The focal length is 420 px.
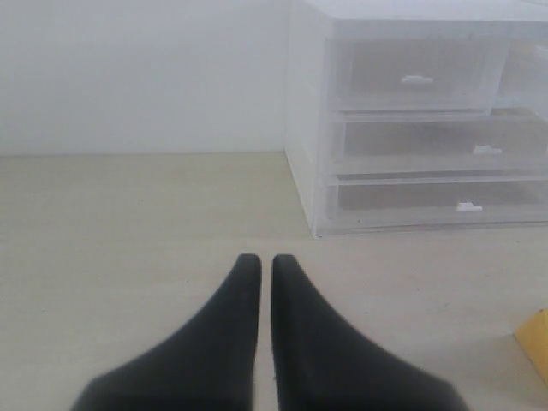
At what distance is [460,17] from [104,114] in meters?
0.487

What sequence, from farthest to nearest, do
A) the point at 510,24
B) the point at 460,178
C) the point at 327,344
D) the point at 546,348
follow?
the point at 460,178, the point at 510,24, the point at 546,348, the point at 327,344

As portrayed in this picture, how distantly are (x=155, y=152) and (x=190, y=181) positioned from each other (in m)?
0.109

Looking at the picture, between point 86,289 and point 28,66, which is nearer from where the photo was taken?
point 86,289

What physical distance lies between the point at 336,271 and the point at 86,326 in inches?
9.33

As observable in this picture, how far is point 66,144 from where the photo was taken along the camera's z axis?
2.117ft

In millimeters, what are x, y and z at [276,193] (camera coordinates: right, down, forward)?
(6, 9, 575)

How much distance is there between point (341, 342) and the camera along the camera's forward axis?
0.072 m

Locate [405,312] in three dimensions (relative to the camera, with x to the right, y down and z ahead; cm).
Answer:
(12.0, 11.4, 38.3)

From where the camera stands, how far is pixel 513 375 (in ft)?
1.074

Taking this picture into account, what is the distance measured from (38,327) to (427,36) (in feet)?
1.400

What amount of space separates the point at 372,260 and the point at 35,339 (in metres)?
0.320

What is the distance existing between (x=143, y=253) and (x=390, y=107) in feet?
0.984

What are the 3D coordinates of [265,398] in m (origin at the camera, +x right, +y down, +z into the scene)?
(-0.005, 0.152, 0.304)

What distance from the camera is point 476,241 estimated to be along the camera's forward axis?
0.484 m

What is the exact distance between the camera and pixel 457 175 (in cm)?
47.7

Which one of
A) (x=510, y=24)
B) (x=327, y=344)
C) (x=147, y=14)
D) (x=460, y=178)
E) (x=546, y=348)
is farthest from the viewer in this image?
(x=147, y=14)

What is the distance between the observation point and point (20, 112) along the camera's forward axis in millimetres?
614

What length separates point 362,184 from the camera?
1.531 feet

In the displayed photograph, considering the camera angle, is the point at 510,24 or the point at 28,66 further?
the point at 28,66

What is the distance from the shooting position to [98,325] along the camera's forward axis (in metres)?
0.363

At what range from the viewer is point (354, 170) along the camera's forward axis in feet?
1.510

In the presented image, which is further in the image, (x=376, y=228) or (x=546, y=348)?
(x=376, y=228)
